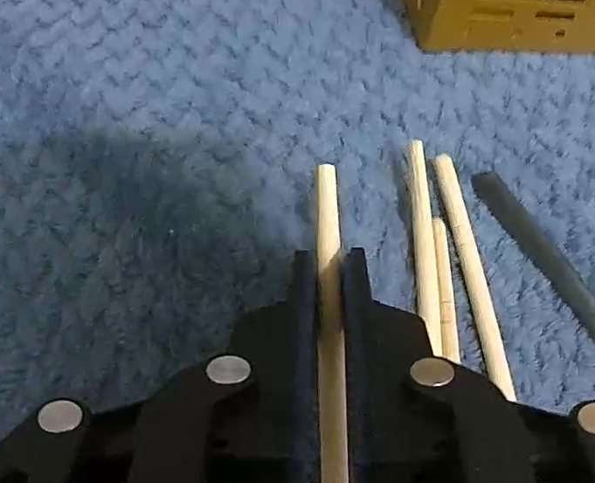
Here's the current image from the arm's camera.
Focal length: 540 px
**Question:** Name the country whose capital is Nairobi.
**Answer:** Kenya

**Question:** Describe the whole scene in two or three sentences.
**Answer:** A black gripper with silver-coloured round fasteners holds a pale wooden stick over a blue, woven-looking textured surface. To the right lie three more pale wooden sticks and a dark grey, flat strip-like object. Part of a mustard-yellow object with slots is visible in the top right corner.

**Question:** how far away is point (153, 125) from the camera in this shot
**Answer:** about 0.177 meters

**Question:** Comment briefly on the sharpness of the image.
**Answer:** Somewhat soft and grainy

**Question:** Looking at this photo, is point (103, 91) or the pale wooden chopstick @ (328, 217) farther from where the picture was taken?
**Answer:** point (103, 91)

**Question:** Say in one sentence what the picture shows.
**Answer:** A black gripper is holding a pale wooden stick above a blue textured surface, with more sticks lying nearby.

